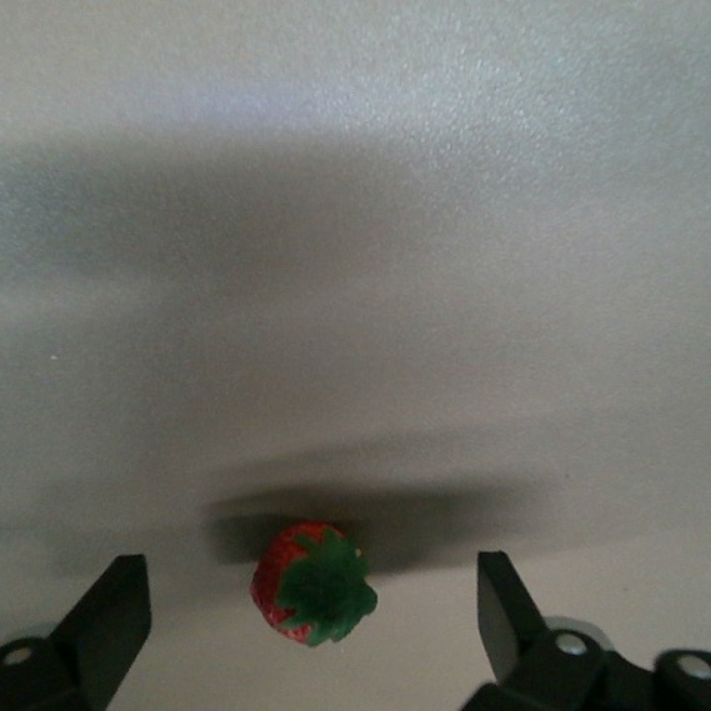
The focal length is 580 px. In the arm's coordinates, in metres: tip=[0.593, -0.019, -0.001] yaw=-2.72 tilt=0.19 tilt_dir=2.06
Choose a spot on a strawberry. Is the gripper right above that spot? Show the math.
Strawberry: pixel (310, 591)
Where the gripper would land: (314, 566)
Offset right in the image ≈ 0.000 m
Offset up in the image ≈ 0.004 m
Image right, in the arm's axes = (cos(yaw), sin(yaw)) = (cos(-2.72), sin(-2.72)) = (-0.912, -0.409)
Image up, in the arm's axes = (-sin(yaw), cos(yaw)) = (0.409, -0.912)
Move = offset right * image right + offset up * image up = 0.000 * (-0.912, -0.409) + 0.004 * (0.409, -0.912) = (0.002, -0.004) m
New position = tip + move = (0.593, -0.019) + (0.002, -0.004) = (0.595, -0.023) m
Length of the move = sqrt(0.002^2 + (-0.004)^2) = 0.004 m
Lined up (within 0.02 m)? 0.004 < 0.02, so yes
